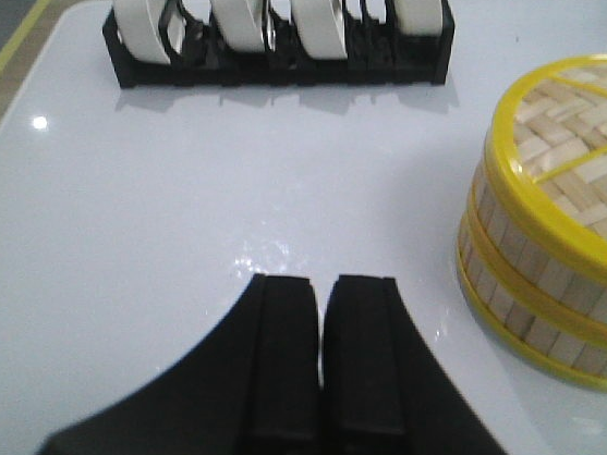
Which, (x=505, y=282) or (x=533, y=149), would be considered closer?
(x=533, y=149)

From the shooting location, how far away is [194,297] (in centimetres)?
46.4

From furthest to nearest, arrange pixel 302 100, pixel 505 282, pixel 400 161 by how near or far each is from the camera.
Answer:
pixel 302 100 → pixel 400 161 → pixel 505 282

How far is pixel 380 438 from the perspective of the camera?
74 mm

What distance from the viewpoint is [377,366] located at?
87mm

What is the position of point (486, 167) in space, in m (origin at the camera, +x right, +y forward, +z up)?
(0.133, 0.381, 0.044)

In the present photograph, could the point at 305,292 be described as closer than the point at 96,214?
Yes

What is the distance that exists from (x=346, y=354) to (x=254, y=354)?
0.049 feet

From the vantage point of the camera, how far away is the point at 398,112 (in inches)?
24.43

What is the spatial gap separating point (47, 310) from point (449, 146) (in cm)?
42.3

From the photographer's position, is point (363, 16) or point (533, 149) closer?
point (533, 149)

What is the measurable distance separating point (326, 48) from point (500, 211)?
342 millimetres

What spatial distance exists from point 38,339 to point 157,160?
21.7 centimetres

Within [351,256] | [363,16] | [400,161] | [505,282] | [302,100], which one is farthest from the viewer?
[363,16]

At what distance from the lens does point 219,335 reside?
0.09 m

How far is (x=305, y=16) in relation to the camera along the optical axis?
23.40 inches

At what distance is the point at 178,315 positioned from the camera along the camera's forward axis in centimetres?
45.3

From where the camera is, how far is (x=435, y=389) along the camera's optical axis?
0.08 metres

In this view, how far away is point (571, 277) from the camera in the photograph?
0.34m

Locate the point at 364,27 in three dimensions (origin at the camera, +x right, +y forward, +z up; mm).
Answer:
(80, 687, 263)

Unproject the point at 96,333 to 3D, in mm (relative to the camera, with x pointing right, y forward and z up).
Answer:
(-166, 446, -85)

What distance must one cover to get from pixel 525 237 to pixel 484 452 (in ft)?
1.01

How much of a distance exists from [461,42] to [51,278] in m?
0.57
